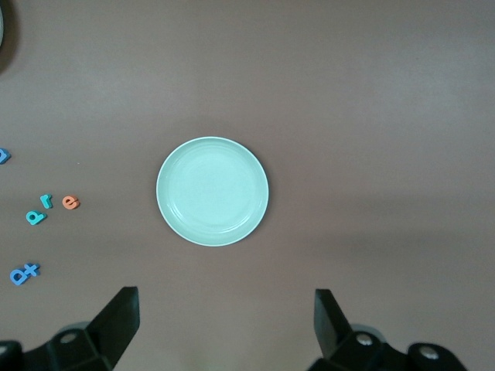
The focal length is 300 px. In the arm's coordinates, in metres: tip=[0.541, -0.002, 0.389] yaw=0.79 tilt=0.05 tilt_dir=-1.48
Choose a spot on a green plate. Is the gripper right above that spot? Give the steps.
Green plate: at (212, 183)
Going straight down, the gripper lands at: (248, 186)
Gap right in the picture ≈ -0.066 m
Gap up in the picture ≈ 0.006 m
Picture right, in the arm's axes = (cos(yaw), sin(yaw)) = (cos(0.79), sin(0.79)) = (0.704, 0.710)
Picture up, in the arm's axes = (-sin(yaw), cos(yaw)) = (-0.710, 0.704)
Move = gap right × picture right + gap up × picture up = -0.066 × (0.704, 0.710) + 0.006 × (-0.710, 0.704) = (-0.051, -0.043) m
Goal = tip + move = (0.541, -0.002) + (-0.051, -0.043) = (0.490, -0.045) m
Distance to move = √((-0.051)² + (-0.043)²) = 0.067 m
Lined up (within 0.02 m)? 0.067 ≥ 0.02, so no
